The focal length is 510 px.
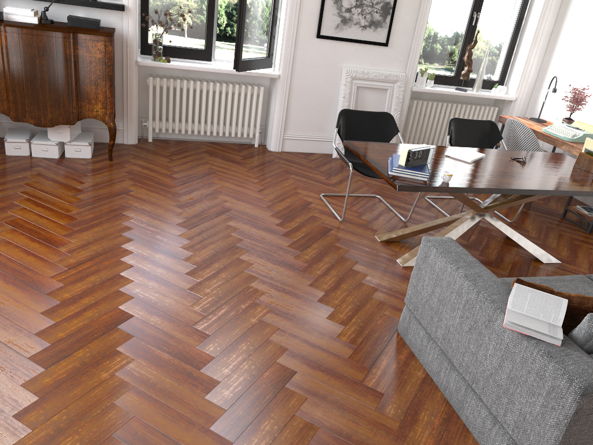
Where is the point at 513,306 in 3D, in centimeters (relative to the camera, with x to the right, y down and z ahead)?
(95, 32, 225)

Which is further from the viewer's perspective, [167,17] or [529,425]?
[167,17]

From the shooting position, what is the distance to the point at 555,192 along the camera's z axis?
3.70 meters

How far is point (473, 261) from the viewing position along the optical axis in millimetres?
2675

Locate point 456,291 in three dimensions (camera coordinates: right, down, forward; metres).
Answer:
(0.81, 0.29, 2.58)

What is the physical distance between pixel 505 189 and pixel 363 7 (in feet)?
10.5

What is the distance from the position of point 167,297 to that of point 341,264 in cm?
134

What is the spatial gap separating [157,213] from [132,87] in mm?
1969

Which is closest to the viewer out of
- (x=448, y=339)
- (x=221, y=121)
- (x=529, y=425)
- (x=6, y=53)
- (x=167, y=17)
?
(x=529, y=425)

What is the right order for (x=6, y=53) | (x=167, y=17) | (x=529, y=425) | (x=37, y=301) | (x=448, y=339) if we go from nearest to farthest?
(x=529, y=425) < (x=448, y=339) < (x=37, y=301) < (x=6, y=53) < (x=167, y=17)

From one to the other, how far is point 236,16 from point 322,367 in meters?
7.34

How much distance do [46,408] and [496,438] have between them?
200cm

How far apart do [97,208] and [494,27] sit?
520cm

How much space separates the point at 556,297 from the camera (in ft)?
7.35

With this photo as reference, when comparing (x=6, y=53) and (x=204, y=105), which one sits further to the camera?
(x=204, y=105)

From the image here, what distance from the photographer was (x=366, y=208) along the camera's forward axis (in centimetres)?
493

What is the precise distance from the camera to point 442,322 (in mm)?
2698

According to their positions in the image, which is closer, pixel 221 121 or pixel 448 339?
pixel 448 339

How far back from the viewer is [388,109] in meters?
6.31

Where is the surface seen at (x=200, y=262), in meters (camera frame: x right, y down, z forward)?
(-0.67, 0.20, 3.58)

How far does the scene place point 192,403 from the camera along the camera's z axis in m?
2.40

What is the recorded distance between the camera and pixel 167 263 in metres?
3.50

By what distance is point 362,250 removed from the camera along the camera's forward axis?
13.5 ft
